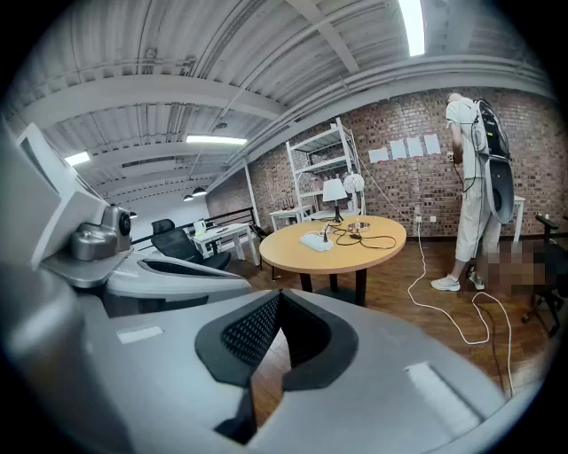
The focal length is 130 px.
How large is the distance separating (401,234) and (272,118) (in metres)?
2.799

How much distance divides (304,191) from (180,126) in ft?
9.713

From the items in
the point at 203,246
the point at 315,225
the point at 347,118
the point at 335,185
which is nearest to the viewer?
the point at 335,185

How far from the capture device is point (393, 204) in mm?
1818

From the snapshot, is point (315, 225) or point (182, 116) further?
point (182, 116)

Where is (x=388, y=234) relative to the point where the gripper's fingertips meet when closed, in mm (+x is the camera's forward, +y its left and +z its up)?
(509, -574, 1)

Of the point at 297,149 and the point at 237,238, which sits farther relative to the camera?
the point at 237,238

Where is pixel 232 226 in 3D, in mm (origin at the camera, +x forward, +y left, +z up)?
(2133, 848, -27)

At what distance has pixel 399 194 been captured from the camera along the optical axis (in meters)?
1.714

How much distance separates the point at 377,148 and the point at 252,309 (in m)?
2.612

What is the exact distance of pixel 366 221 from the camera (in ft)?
3.095

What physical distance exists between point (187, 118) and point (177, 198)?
4.342 m

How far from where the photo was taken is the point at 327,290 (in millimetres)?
1309

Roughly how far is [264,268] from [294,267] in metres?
1.716

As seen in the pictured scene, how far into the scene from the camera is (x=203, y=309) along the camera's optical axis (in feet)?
0.204

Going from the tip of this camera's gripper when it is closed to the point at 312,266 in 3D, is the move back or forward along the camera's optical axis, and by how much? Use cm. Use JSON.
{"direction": "forward", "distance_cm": 41.2}

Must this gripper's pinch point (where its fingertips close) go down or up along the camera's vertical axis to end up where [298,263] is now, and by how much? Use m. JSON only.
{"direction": "down", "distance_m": 0.115}

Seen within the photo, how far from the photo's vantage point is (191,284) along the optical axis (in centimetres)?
6.6

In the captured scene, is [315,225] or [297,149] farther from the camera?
[297,149]

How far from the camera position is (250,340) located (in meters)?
0.065

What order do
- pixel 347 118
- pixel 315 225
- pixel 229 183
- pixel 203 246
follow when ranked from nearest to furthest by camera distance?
pixel 315 225 < pixel 203 246 < pixel 347 118 < pixel 229 183

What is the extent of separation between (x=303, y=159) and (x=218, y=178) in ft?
13.212

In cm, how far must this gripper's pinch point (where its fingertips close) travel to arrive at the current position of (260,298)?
2.0

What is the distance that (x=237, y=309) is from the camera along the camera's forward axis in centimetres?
6.9

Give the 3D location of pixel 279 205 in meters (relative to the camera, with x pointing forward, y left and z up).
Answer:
(3.479, 0.111, 0.517)

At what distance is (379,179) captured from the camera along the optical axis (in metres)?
1.873

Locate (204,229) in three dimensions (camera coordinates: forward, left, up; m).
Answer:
(2.211, 1.419, -0.078)
